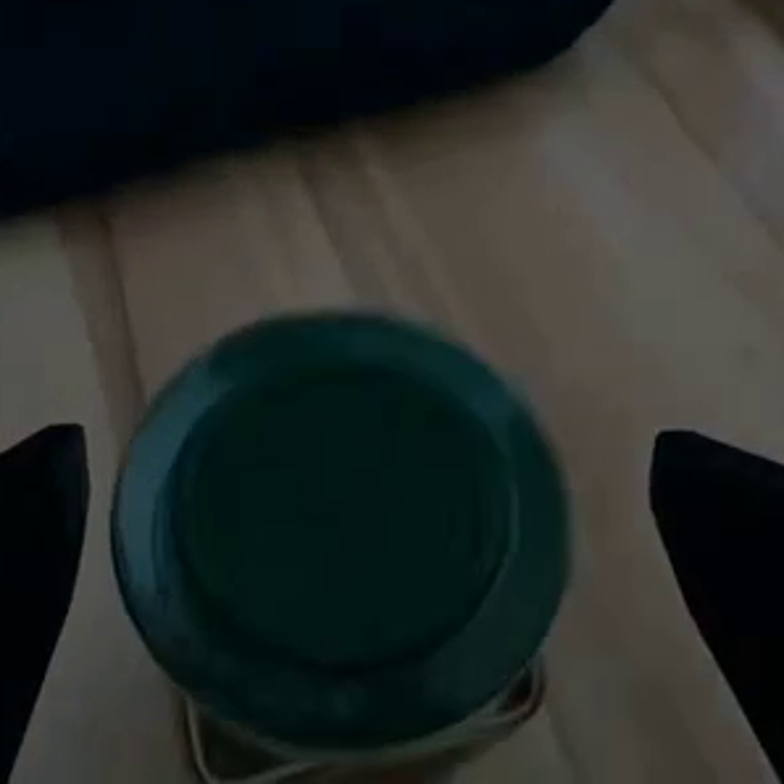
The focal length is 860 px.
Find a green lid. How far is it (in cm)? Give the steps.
Position in the image: (338, 506)
Opposite edges: (117, 574), (570, 505)
Span in pixels = sqrt((570 - 117)^2 + (574 - 505)^2) = 458 px
True span: about 4.5 cm
Depth = focal length * true span / span in pixels = 860 * 4.5 / 458 = 8.4 cm
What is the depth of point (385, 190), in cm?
24.8
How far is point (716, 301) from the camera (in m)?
0.224
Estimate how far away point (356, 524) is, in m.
0.084
